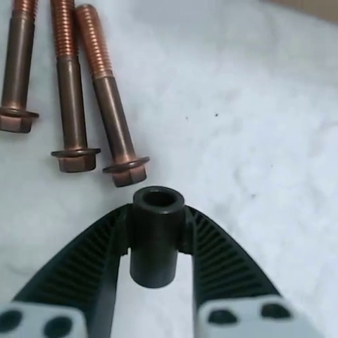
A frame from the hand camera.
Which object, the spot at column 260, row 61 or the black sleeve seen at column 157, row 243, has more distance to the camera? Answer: spot at column 260, row 61
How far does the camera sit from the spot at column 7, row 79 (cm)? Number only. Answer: 13.1
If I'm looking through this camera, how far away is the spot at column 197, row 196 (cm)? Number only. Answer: 14.9
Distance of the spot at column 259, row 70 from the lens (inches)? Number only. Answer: 5.6
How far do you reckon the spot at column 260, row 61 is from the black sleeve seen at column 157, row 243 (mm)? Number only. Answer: 91
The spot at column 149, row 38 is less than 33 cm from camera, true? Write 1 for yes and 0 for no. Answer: 1
